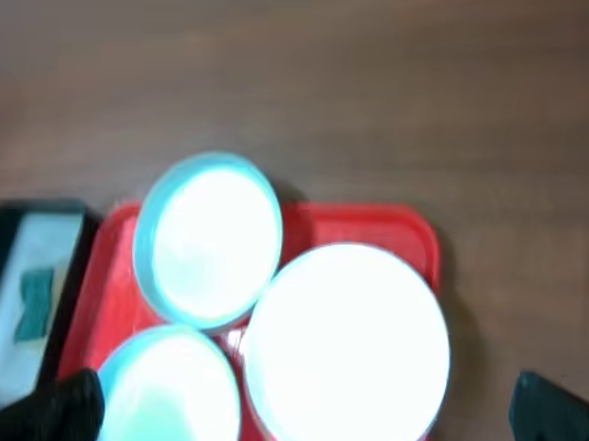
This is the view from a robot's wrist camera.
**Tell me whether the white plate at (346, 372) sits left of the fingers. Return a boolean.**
false

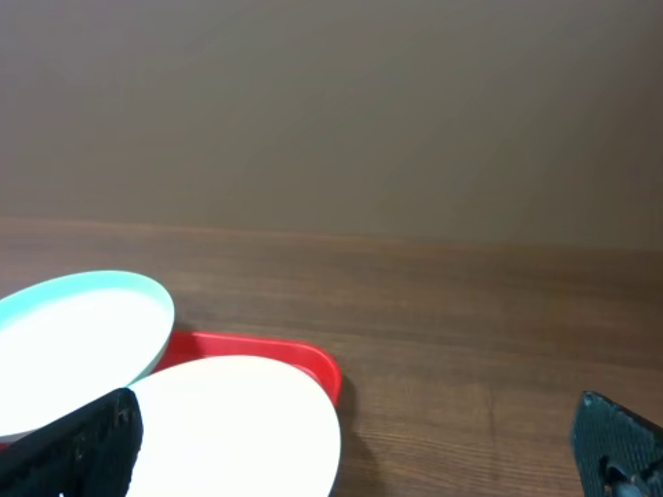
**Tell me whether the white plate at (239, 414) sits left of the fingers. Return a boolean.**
true

